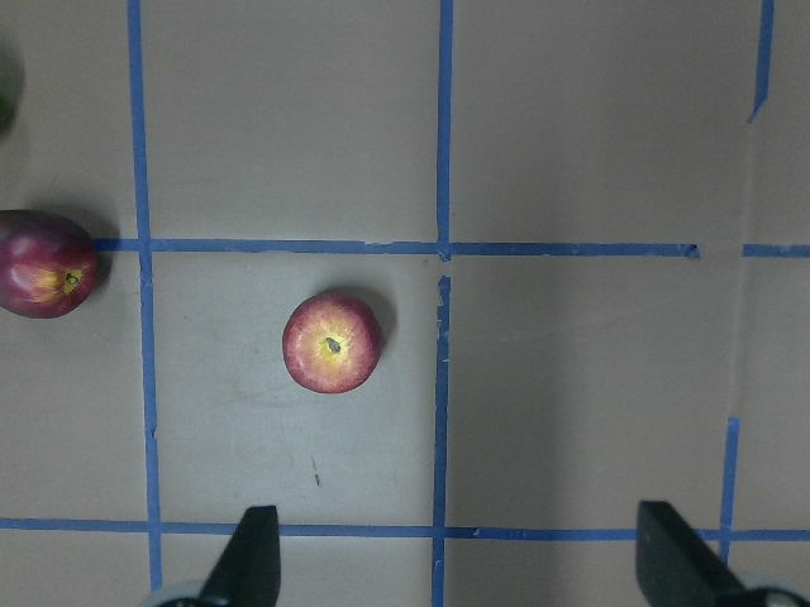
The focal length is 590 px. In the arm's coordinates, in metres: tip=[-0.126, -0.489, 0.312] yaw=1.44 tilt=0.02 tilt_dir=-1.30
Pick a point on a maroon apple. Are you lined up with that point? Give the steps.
Maroon apple: pixel (43, 263)
Where the gripper would land: (429, 332)
Gap right in the image: about -0.275 m
Gap up in the image: about 0.061 m
Image right, in the arm's axes = (cos(yaw), sin(yaw)) = (cos(1.44), sin(1.44)) = (0.130, 0.991)
Image up, in the arm's axes = (-sin(yaw), cos(yaw)) = (-0.991, 0.130)
Move = gap right * image right + gap up * image up = -0.275 * (0.130, 0.991) + 0.061 * (-0.991, 0.130) = (-0.096, -0.265) m
New position = tip + move = (-0.126, -0.489) + (-0.096, -0.265) = (-0.222, -0.754) m
Distance to move = sqrt((-0.096)^2 + (-0.265)^2) = 0.282 m
Lined up (within 0.02 m)? 0.282 >= 0.02, so no
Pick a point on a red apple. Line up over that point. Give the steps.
Red apple: pixel (332, 343)
Where the gripper would land: (429, 332)
Gap right in the image: about -0.071 m
Gap up in the image: about 0.002 m
Image right, in the arm's axes = (cos(yaw), sin(yaw)) = (cos(1.44), sin(1.44)) = (0.130, 0.991)
Image up, in the arm's axes = (-sin(yaw), cos(yaw)) = (-0.991, 0.130)
Move = gap right * image right + gap up * image up = -0.071 * (0.130, 0.991) + 0.002 * (-0.991, 0.130) = (-0.011, -0.070) m
New position = tip + move = (-0.126, -0.489) + (-0.011, -0.070) = (-0.137, -0.559) m
Distance to move = sqrt((-0.011)^2 + (-0.070)^2) = 0.071 m
Lined up before moving (within 0.02 m)? 0.071 >= 0.02, so no
